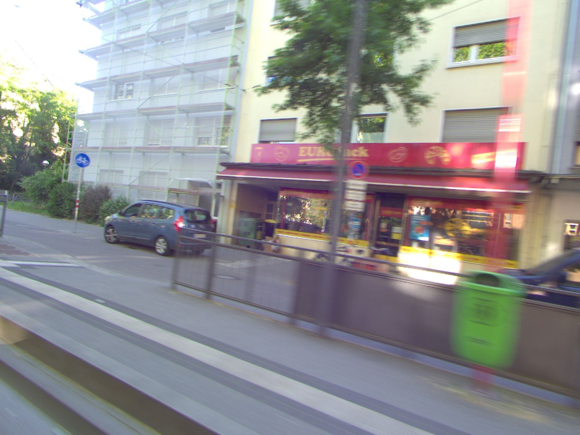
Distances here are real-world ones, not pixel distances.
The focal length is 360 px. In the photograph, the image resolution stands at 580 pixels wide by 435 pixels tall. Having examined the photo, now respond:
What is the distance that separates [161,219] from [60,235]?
4645 millimetres

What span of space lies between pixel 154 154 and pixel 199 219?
392 inches

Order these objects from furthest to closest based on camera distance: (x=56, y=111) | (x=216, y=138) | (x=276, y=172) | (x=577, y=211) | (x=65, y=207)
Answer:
(x=56, y=111) → (x=65, y=207) → (x=216, y=138) → (x=276, y=172) → (x=577, y=211)

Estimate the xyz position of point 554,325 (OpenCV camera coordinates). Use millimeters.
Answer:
(2345, 926, 3196)

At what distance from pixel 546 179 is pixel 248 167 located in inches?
413

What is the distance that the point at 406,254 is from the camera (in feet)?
41.8

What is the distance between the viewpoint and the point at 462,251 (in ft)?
46.4

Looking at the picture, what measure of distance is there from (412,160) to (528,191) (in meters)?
3.48

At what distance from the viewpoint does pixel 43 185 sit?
942 inches

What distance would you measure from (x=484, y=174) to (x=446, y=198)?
1.65 meters

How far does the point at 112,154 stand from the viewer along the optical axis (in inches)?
847

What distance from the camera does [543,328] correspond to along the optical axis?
3.23 metres

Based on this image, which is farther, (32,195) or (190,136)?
(32,195)

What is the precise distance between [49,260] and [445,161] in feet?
36.6

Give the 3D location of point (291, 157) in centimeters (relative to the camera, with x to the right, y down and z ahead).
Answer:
(8, -234, 1449)

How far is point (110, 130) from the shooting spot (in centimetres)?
2234

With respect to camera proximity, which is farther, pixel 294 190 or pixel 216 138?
pixel 216 138

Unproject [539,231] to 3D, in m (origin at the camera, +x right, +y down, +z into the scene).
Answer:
(7.55, 0.42, 10.94)

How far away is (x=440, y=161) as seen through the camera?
11746 mm

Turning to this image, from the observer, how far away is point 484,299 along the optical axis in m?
2.86

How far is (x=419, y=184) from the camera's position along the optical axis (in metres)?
11.5

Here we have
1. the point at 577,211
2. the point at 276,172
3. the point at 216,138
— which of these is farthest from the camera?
the point at 216,138

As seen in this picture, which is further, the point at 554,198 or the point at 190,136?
the point at 190,136
